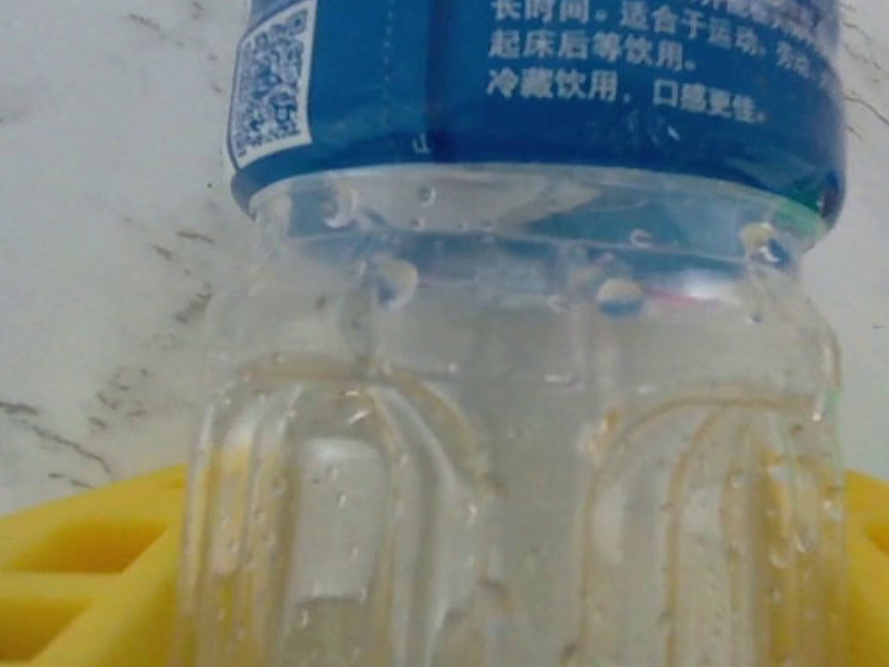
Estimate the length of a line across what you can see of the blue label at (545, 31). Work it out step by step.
Actual span: about 6.4 cm
Edge pixels: (249, 31), (836, 31)
Span in the image = 836 - 249 = 587 px
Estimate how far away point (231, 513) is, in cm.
6.4
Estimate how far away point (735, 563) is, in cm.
6.3
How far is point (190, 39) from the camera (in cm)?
10.2
